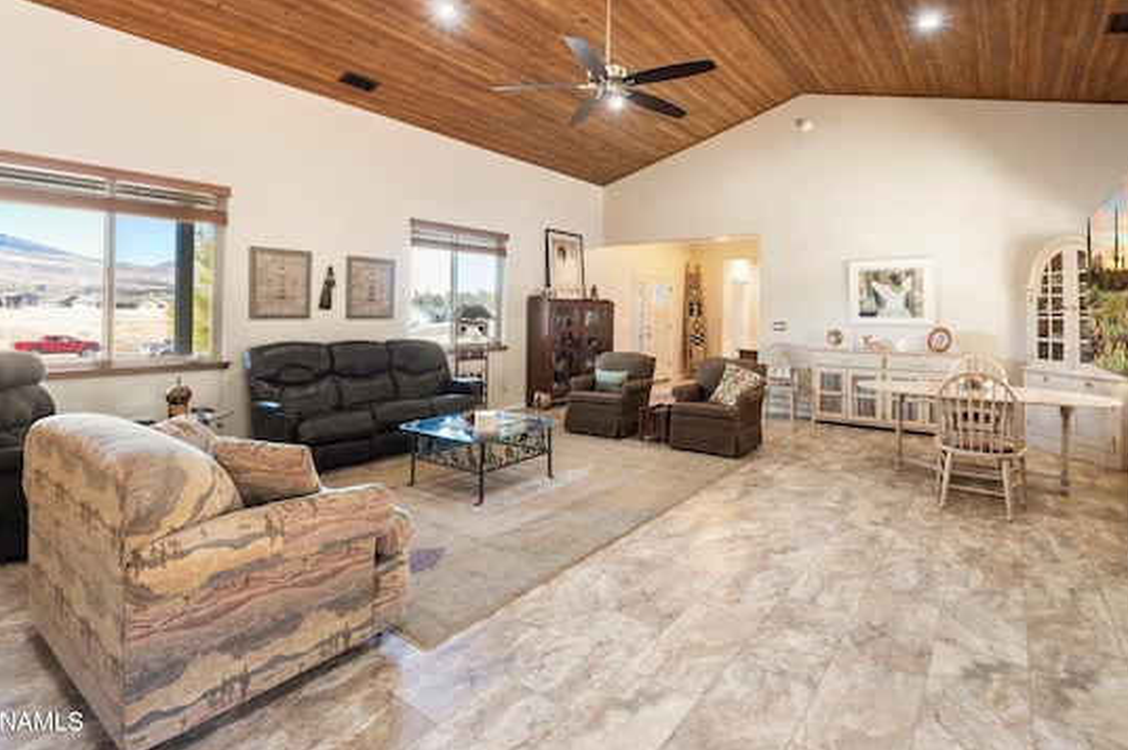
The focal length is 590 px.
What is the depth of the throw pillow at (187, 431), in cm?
244.5
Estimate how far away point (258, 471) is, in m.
2.154
